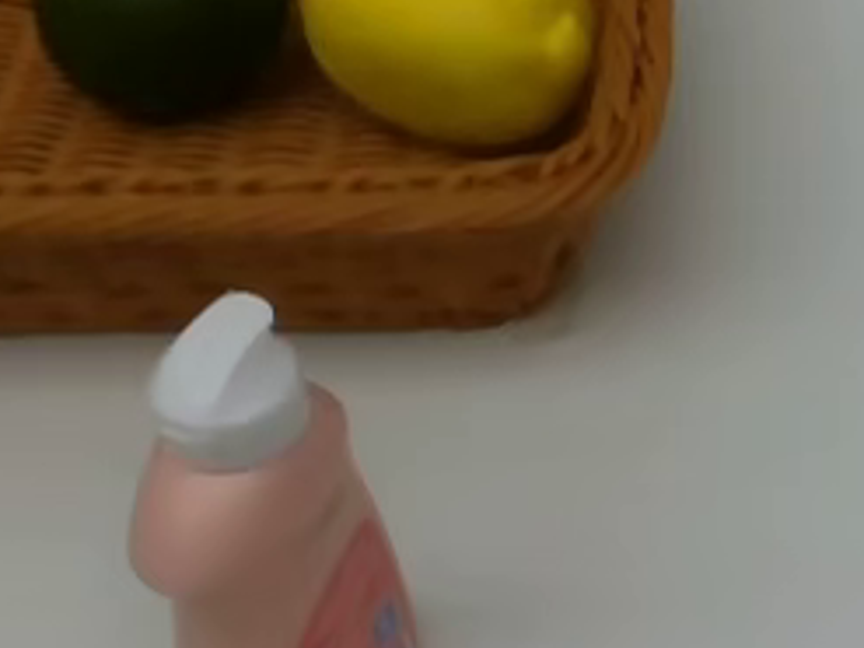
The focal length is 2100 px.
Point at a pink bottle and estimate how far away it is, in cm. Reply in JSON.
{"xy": [257, 530], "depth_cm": 40.5}
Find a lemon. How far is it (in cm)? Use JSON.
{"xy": [445, 5], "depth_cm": 56.0}
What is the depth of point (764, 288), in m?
0.567
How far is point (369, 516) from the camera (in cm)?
44.4
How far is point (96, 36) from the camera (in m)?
0.592
